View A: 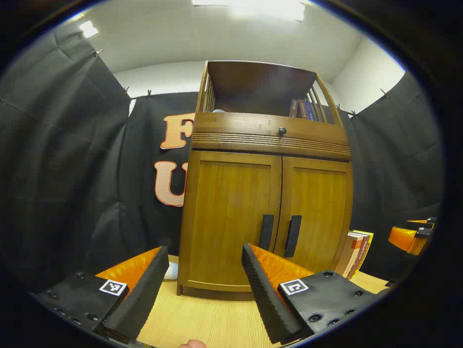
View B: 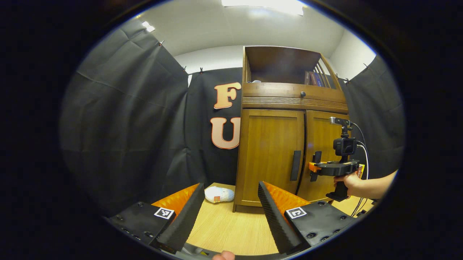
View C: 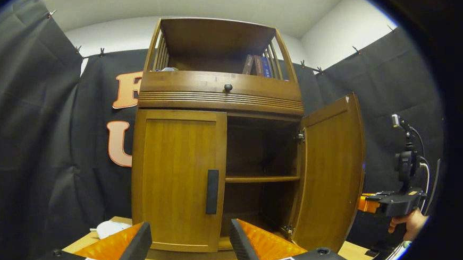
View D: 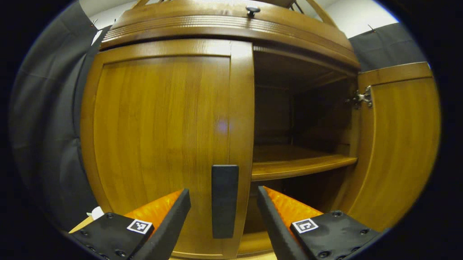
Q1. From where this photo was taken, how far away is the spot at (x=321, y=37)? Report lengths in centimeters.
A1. 20.2cm

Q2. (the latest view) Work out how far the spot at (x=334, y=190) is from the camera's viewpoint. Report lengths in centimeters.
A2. 29.7cm

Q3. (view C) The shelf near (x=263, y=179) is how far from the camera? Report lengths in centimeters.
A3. 51.2cm

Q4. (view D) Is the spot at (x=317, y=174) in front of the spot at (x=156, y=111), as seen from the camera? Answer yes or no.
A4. no

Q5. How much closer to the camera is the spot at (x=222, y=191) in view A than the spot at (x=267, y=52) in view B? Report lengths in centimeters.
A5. 16.8cm

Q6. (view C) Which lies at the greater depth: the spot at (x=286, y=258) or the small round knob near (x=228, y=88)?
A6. the small round knob near (x=228, y=88)

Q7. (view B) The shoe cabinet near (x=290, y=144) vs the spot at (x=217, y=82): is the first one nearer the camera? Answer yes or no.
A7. yes

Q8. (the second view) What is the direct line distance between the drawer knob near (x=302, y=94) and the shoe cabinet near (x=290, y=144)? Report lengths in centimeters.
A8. 26.0cm

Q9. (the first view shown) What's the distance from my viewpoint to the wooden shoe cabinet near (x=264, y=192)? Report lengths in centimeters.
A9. 47.3cm

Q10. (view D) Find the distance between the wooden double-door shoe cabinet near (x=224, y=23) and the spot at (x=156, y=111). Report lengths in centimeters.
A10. 19.5cm

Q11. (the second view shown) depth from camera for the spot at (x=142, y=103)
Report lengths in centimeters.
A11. 64.4cm

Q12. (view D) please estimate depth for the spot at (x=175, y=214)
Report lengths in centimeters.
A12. 9.6cm

